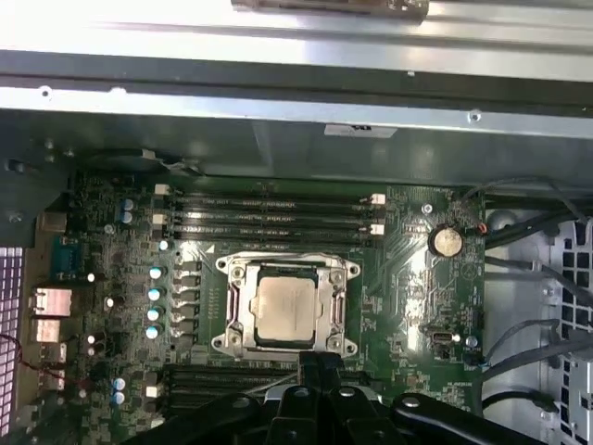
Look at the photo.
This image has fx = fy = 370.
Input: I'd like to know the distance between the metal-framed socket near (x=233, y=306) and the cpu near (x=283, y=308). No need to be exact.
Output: About 4 cm
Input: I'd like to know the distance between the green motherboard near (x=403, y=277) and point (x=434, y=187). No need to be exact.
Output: About 7 cm
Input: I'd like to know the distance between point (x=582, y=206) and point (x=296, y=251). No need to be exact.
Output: About 21 cm
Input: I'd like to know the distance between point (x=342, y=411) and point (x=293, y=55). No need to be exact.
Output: About 28 cm
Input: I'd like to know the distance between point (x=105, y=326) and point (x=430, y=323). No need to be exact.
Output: About 24 cm
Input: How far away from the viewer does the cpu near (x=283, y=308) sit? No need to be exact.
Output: About 26 cm
